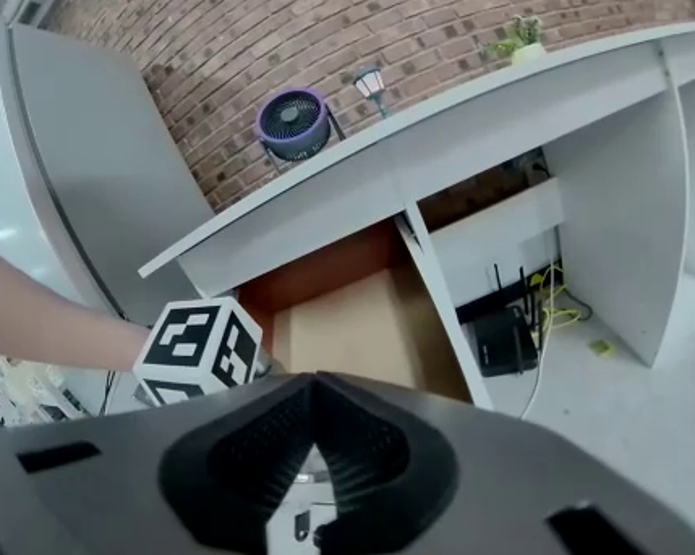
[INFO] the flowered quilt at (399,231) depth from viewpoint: not found
[INFO] estimated depth of the white counter at (477,135): 22.9 centimeters
[INFO] can see the small fan: yes
